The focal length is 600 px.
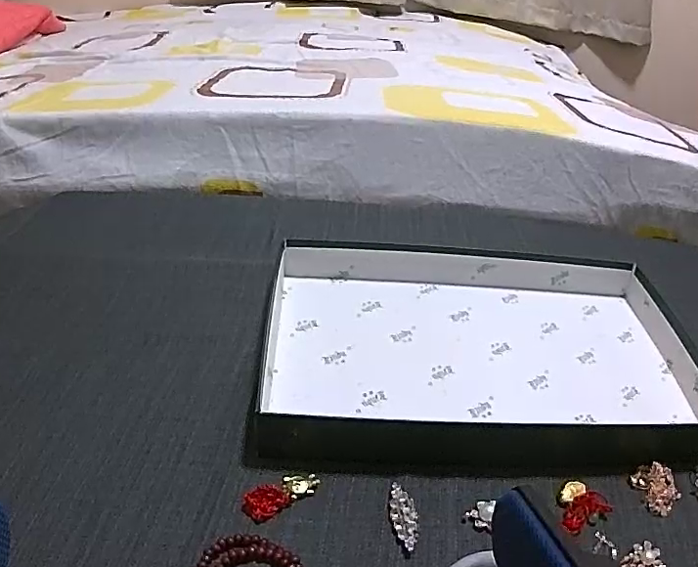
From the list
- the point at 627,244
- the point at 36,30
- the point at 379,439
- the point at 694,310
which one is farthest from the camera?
the point at 36,30

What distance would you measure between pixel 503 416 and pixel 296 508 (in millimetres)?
155

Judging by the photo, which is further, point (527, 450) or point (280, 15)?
point (280, 15)

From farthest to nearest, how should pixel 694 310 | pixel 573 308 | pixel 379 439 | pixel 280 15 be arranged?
pixel 280 15
pixel 694 310
pixel 573 308
pixel 379 439

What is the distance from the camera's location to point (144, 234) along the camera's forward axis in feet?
1.933

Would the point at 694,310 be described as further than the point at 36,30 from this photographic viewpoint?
No

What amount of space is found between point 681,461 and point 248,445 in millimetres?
296

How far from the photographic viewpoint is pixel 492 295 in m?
0.513

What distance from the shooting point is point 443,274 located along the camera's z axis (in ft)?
1.700

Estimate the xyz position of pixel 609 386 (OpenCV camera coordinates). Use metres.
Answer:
(0.200, 0.073, 0.420)

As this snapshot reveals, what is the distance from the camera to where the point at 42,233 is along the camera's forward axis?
1.909 feet

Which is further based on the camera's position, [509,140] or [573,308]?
[509,140]

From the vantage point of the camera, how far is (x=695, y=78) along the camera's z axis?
6.597 ft

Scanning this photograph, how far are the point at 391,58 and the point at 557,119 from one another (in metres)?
0.438

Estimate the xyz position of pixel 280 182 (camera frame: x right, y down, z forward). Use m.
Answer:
(-0.084, -0.126, 0.738)

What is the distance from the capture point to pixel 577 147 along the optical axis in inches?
28.24

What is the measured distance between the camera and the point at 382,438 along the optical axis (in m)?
0.332

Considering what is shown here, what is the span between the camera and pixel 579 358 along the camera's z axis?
0.446 metres

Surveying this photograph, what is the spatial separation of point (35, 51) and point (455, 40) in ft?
3.452

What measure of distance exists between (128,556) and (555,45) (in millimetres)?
2158

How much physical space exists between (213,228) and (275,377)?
26.1 cm

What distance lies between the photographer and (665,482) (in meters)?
0.334

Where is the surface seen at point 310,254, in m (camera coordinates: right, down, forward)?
(-0.032, -0.024, 0.507)
